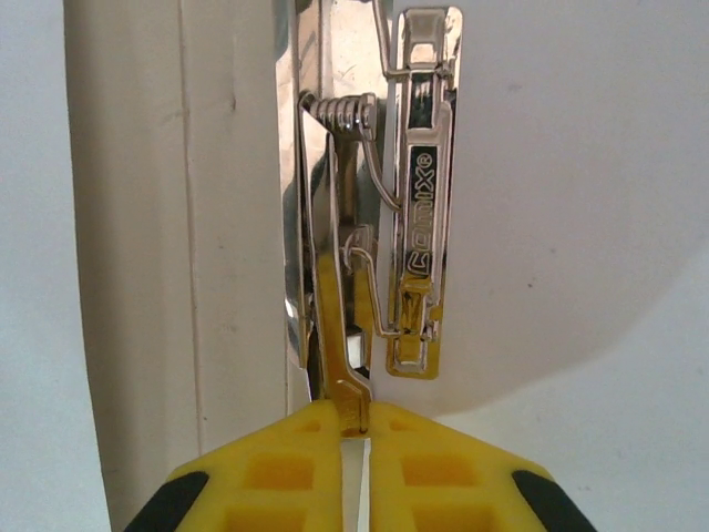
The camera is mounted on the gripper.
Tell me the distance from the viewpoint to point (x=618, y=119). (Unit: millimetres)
77
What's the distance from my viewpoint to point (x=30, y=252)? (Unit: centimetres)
9.4
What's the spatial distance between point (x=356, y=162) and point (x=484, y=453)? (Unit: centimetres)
5.4
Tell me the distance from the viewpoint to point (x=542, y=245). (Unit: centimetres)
8.3
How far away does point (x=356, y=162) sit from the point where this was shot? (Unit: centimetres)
7.9
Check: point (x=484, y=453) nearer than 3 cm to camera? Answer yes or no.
No.
